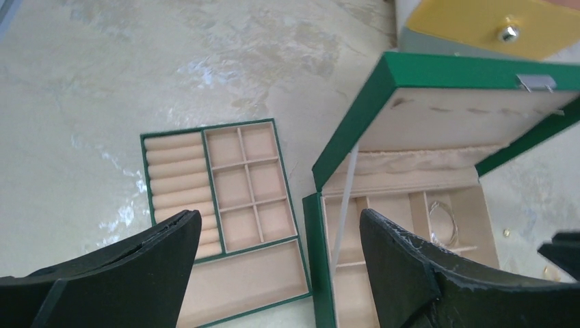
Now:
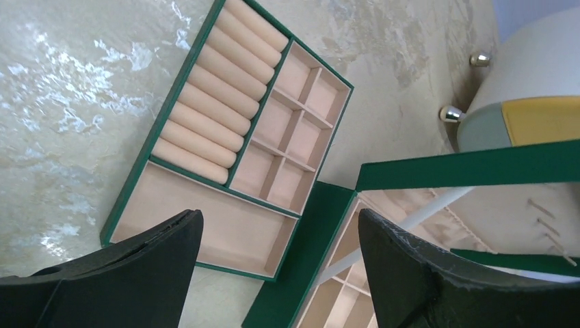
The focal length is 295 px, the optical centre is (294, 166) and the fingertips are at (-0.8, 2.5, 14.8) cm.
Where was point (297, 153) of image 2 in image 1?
[269, 192]
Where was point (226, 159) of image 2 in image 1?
[212, 236]
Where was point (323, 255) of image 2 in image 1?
[326, 254]
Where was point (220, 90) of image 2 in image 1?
[179, 198]
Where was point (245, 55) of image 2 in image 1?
[179, 165]
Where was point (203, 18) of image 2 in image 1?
[143, 165]
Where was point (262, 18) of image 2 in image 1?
[174, 135]
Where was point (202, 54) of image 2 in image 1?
[152, 187]
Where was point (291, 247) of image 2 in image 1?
[310, 260]
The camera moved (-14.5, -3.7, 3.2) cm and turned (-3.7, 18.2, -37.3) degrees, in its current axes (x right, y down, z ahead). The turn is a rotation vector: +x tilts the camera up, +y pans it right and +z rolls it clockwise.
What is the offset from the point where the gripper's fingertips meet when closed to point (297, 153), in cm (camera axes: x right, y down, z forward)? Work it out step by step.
Match in image 1: (269, 192)
Lens distortion: small
Corrected for the turn = (269, 192) rotated by (3.7, -18.2, 37.3) degrees = (170, 122)
Shift in x = 170 - 297 = -127 px
Pixels from centre = 170 - 294 = -124 px
Depth = (focal length * move right - pixels from centre * move ahead) / shift = (295 * (-14.5) - (-124) * 3.2) / (-127) = (-4277.5 - (-396.8)) / (-127) = -3880.7 / (-127) = 30.6 cm
Right of the camera = (x - centre x) * depth / focal length = (297 - 294) * 30.6 / 295 = 0.3 cm
Down from the camera = (y - centre y) * depth / focal length = (153 - 166) * 30.6 / 295 = -1.3 cm
From the fingertips = (right, down, depth) - fingertips = (0.3, -1.3, 30.6) - (-0.8, 2.5, 14.8) = (1.1, -3.8, 15.8) cm
If I closed now, would that point be between the fingertips? no
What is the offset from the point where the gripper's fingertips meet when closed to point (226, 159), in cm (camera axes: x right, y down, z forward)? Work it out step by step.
Match in image 1: (212, 236)
Lens distortion: small
Corrected for the turn = (212, 236) rotated by (3.7, -18.2, 37.3) degrees = (79, 120)
Shift in x = 79 - 226 = -147 px
Pixels from centre = 79 - 294 = -215 px
Depth = (focal length * move right - pixels from centre * move ahead) / shift = (295 * (-14.5) - (-215) * 3.2) / (-147) = (-4277.5 - (-688)) / (-147) = -3589.5 / (-147) = 24.4 cm
Right of the camera = (x - centre x) * depth / focal length = (226 - 294) * 24.4 / 295 = -5.6 cm
Down from the camera = (y - centre y) * depth / focal length = (159 - 166) * 24.4 / 295 = -0.6 cm
From the fingertips = (right, down, depth) - fingertips = (-5.6, -0.6, 24.4) - (-0.8, 2.5, 14.8) = (-4.8, -3.1, 9.6) cm
If I closed now, would that point be between the fingertips? no
